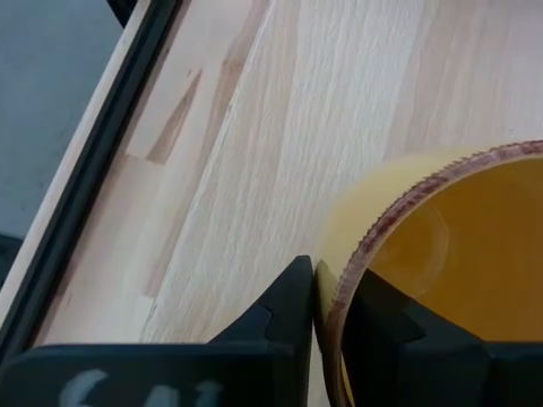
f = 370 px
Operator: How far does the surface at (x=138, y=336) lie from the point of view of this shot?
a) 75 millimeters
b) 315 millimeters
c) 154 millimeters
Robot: b)
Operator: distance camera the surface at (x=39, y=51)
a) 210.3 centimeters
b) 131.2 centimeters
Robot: b)
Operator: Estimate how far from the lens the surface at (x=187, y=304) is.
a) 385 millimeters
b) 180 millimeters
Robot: b)
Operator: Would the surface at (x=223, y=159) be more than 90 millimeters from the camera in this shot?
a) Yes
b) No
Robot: a)
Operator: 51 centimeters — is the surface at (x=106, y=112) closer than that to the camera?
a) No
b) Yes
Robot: b)
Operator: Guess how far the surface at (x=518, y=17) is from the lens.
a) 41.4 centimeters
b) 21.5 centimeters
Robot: b)
